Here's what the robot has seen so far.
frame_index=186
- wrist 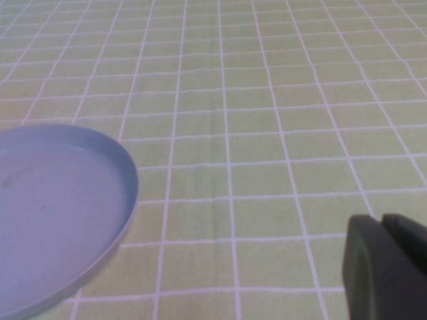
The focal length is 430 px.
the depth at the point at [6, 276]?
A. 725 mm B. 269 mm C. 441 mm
B
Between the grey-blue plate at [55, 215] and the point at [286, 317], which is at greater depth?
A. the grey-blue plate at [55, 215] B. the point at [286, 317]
A
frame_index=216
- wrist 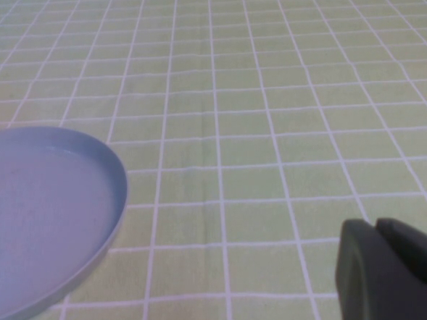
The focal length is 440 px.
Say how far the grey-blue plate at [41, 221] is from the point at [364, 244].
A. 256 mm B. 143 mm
A
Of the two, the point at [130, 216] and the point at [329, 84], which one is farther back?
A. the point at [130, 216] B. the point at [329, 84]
B
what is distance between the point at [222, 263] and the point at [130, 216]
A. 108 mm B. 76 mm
B
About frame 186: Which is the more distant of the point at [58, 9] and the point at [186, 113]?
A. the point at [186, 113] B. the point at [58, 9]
B
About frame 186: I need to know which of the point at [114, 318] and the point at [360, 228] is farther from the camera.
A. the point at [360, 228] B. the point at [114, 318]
B
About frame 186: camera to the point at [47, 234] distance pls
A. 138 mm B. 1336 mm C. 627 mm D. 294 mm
D
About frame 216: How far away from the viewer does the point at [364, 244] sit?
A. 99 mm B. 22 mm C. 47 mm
A
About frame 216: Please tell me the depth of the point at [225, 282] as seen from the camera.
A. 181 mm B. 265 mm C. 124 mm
B
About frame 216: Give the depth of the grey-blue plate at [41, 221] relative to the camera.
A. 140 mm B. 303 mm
B
